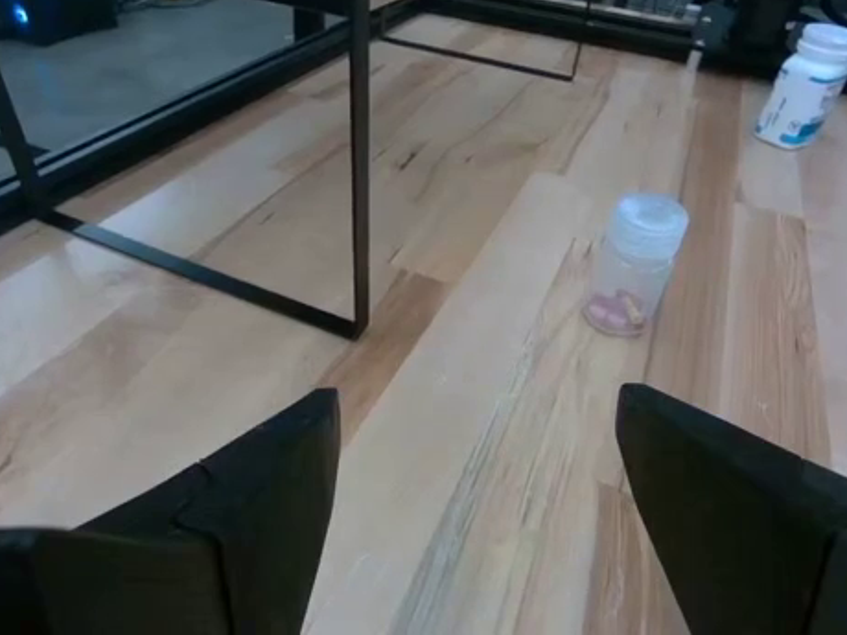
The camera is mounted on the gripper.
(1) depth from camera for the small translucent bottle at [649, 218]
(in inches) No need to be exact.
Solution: 10in
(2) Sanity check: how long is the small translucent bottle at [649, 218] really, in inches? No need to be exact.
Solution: 3in
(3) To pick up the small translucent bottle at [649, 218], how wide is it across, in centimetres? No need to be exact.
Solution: 3cm
